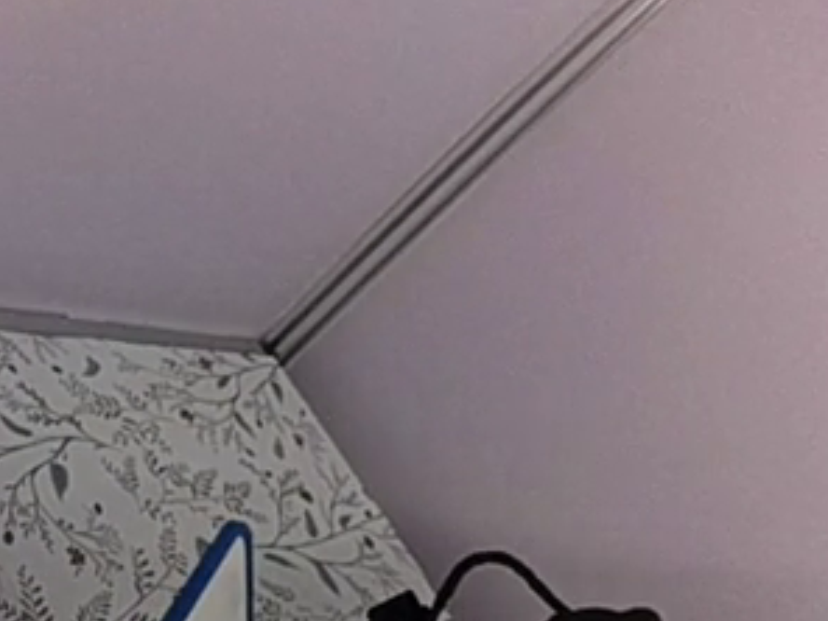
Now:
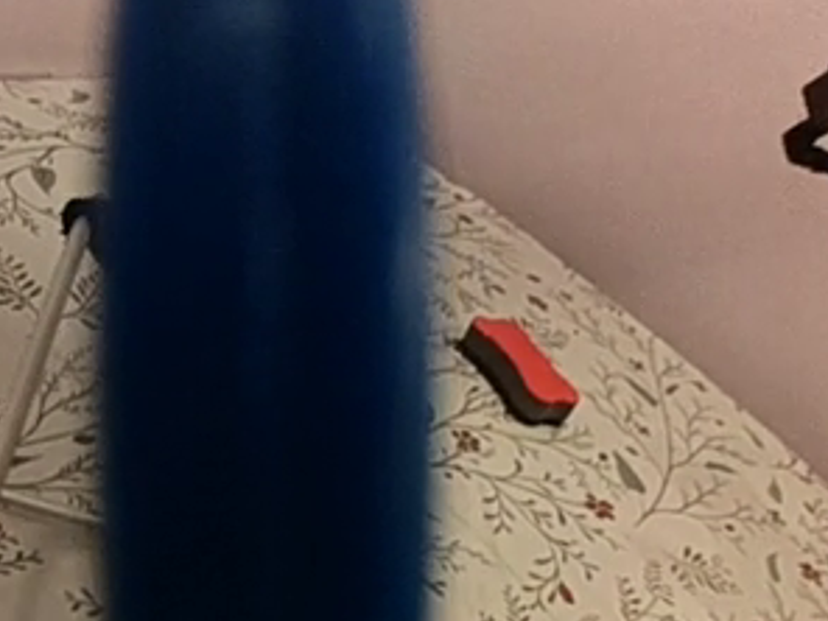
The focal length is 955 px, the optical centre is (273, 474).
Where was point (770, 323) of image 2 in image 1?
out of view
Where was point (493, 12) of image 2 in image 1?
[450, 352]
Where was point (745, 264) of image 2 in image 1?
out of view
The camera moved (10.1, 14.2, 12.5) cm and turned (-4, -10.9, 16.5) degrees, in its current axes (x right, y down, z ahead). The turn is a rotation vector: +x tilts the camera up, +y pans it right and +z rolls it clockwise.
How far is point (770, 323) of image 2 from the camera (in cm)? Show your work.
In image 1: out of view, so can't triangulate
Estimated depth ≈ 64.6 cm
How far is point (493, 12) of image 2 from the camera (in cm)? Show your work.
In image 1: (450, 352)
Lens distortion: too large to triangulate
Estimated depth ≈ 72.8 cm
